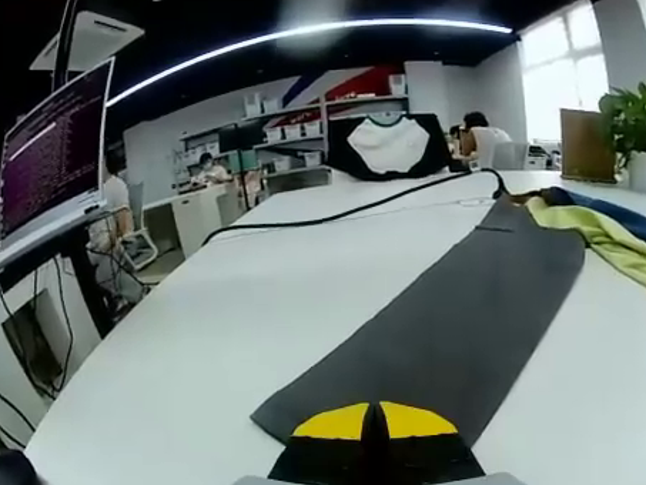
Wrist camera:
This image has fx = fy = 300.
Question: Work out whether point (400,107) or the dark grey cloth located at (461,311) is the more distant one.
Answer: point (400,107)

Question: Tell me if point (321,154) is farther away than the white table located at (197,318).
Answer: yes

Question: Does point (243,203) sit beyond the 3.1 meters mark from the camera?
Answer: yes

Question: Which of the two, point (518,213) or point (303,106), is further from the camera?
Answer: point (303,106)

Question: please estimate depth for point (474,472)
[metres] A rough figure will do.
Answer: 0.05

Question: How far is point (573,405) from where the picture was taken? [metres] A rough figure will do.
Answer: 0.08

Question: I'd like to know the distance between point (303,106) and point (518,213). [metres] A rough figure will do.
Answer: 5.20

